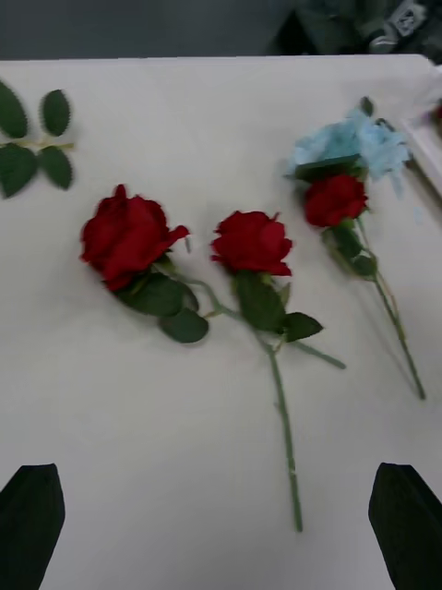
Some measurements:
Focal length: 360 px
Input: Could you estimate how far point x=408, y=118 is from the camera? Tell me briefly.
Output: Estimated at 0.685 m.
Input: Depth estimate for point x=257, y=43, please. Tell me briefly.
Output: The camera is 2.065 m from point x=257, y=43.
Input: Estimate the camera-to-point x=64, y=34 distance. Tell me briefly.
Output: Approximately 1.462 m.
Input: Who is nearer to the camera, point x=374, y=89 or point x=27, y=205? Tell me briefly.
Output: Going with point x=27, y=205.
